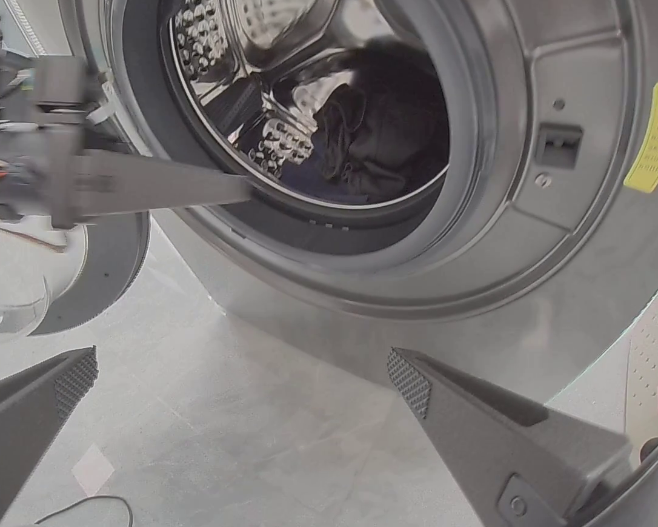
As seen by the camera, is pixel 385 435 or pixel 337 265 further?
pixel 385 435

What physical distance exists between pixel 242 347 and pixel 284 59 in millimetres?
554

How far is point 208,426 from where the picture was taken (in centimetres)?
53.5

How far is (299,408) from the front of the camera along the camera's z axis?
0.543m

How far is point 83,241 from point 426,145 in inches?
17.03

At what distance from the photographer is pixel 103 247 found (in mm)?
345

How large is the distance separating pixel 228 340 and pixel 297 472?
0.293 meters

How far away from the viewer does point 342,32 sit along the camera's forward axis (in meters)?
0.370

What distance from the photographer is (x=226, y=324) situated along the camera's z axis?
2.197 feet

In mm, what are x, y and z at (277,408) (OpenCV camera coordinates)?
(-79, 258, 548)

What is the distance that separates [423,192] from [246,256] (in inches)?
9.35

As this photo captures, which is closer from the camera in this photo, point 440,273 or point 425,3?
point 425,3

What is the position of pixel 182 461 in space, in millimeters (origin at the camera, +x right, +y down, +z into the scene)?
(-232, 369, 495)

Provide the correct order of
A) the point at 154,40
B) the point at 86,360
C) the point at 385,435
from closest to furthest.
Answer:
the point at 86,360
the point at 154,40
the point at 385,435

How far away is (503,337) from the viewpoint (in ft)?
0.904

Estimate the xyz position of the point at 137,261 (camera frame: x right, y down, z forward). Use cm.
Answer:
(-26.6, 0.7, 39.4)

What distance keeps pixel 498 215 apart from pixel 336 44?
1.168 ft

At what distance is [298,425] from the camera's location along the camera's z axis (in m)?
0.525

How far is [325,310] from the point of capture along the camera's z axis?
39.6 centimetres

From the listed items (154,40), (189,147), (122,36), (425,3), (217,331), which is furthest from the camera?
(217,331)

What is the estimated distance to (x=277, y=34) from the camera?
0.421 metres

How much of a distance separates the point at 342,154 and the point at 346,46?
0.174 meters

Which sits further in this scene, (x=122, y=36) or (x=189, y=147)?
(x=189, y=147)
